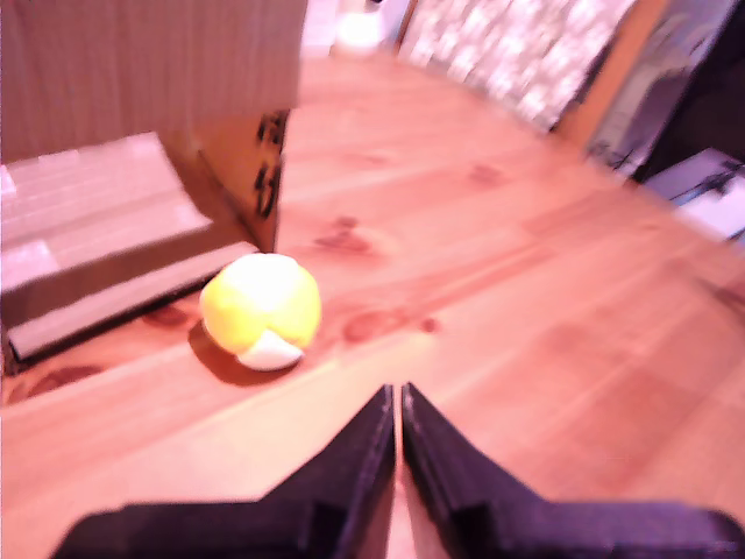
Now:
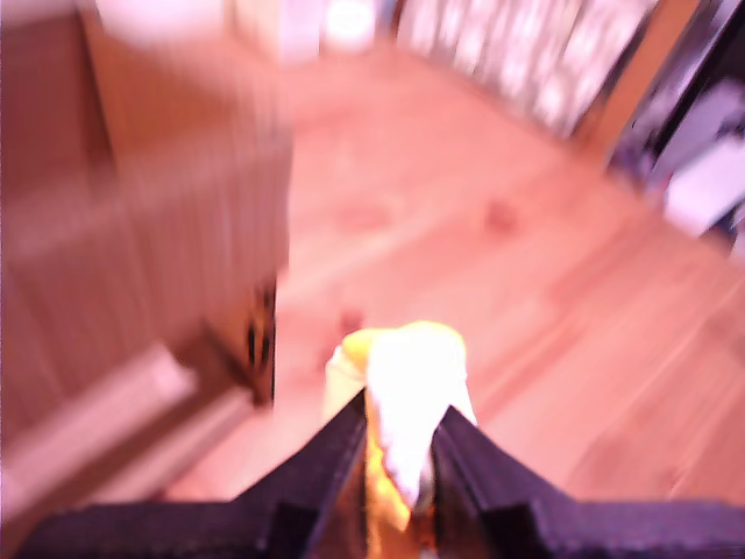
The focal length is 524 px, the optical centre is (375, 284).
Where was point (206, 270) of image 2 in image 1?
[239, 59]
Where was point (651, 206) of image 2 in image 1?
[619, 185]
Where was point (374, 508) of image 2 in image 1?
moved
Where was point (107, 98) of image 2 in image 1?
out of view
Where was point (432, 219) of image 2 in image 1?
[423, 169]
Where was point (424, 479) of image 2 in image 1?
moved
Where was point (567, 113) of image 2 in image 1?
[547, 112]
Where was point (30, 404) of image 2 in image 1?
[99, 104]
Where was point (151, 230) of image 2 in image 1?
out of view
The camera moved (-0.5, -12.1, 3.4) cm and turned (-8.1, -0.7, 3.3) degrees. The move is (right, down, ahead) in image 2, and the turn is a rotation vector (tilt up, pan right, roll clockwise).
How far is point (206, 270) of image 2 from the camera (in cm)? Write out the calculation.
In image 1: (239, 59)
Lens distortion: small
Without the rotation = (239, 59) rotated by (8.1, 0.7, -3.3) degrees = (220, -25)
Shift in y = -25 - 270 = -295 px
Pixels from centre = -25 - 284 = -309 px
Depth = (focal length × move down - pixels from centre × move ahead) / shift = (524 × (-12.1) - (-309) × 3.4) / (-295) = (-6340.4 - (-1050.6)) / (-295) = -5289.8 / (-295) = 17.9 cm
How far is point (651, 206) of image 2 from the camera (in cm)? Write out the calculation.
In image 1: (619, 185)
Lens distortion: small
Without the rotation = (619, 185) rotated by (8.1, 0.7, -3.3) degrees = (628, 90)
Shift in y = 90 - 206 = -116 px
Pixels from centre = 90 - 284 = -194 px
Depth = (focal length × move down - pixels from centre × move ahead) / shift = (524 × (-12.1) - (-194) × 3.4) / (-116) = (-6340.4 - (-659.6)) / (-116) = -5680.8 / (-116) = 49.0 cm
